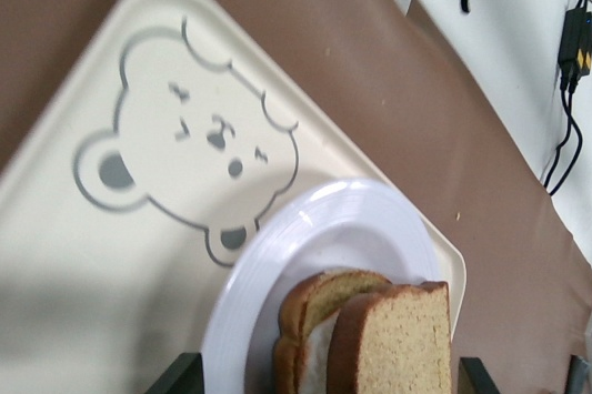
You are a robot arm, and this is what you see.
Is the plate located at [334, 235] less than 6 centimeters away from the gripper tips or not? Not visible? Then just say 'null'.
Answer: nope
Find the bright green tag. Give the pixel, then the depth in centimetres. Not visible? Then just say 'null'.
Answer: null
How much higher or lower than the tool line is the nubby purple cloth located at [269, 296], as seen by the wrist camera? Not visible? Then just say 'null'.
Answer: null
